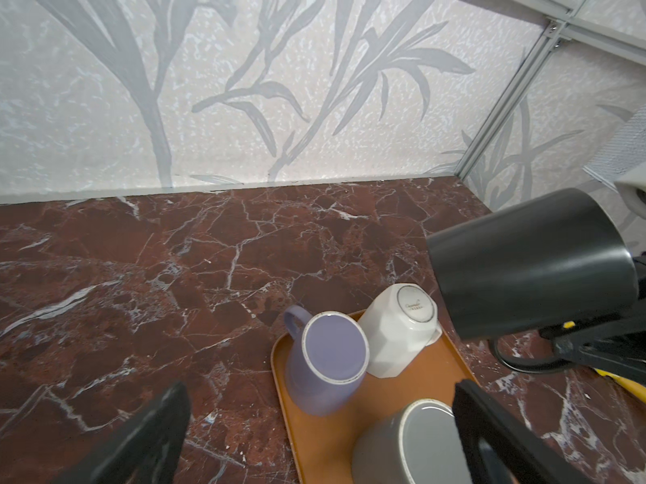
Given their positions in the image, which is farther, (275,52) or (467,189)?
(467,189)

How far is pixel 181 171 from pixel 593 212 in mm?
566

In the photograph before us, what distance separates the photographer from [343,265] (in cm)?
48.0

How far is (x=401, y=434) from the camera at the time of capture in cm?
22.3

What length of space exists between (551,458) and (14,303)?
0.488m

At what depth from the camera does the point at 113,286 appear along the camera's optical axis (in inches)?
14.09

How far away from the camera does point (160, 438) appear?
0.258ft

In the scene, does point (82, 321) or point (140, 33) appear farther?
point (140, 33)

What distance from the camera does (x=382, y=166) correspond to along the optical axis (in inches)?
28.46

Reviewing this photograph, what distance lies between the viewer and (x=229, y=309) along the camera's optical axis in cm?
37.7

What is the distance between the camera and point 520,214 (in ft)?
0.591

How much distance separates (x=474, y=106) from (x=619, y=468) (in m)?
0.703

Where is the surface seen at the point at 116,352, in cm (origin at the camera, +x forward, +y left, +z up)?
(31.2, 23.7, -11.9)

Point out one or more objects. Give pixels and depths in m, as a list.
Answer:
- grey mug (409, 444): 0.220 m
- orange tray (409, 389): 0.364 m
- black mug (531, 268): 0.165 m
- purple mug (329, 356): 0.278 m
- marble desk (145, 272): 0.382 m
- white mug (397, 331): 0.306 m

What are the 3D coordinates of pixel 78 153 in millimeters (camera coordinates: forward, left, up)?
(427, 386, 131)

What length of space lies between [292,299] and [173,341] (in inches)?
6.41

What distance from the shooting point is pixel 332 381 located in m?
0.262

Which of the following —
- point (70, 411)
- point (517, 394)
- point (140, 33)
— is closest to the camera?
point (70, 411)
